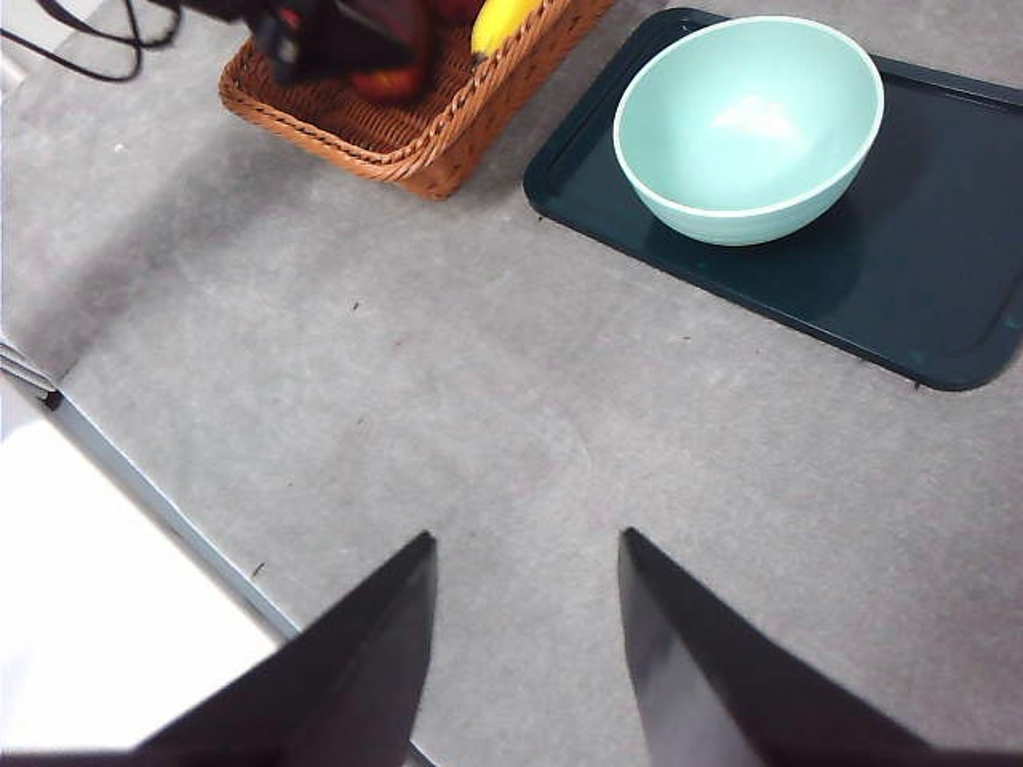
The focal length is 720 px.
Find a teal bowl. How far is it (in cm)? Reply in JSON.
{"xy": [747, 127], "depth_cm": 39.0}
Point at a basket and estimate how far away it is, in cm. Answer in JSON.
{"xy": [424, 147], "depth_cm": 38.4}
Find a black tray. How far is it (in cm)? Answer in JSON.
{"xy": [903, 278], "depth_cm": 33.6}
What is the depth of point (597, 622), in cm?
31.5
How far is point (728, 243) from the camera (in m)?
0.35
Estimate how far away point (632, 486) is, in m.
0.34
